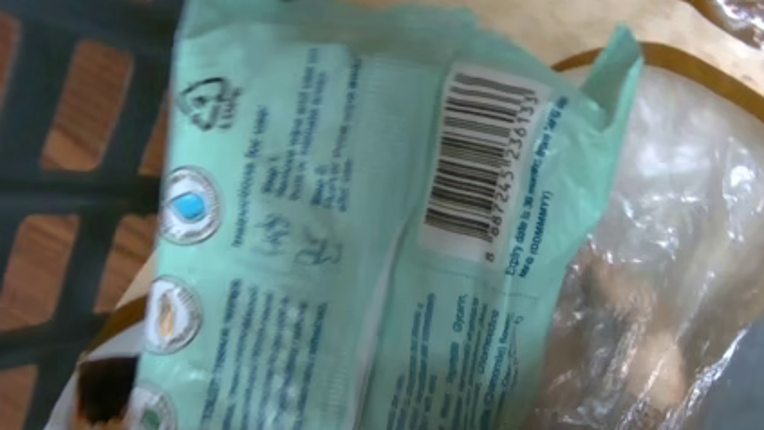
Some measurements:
Estimate the actual length of the barcode. Report lengths in mm. Return JSON.
=> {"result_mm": 28}
Jaw opening for the barcode? Report lengths in mm. Return JSON.
=> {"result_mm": 13}
Distance of the barcode from the lens? Report lengths in mm. Return JSON.
=> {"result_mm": 87}
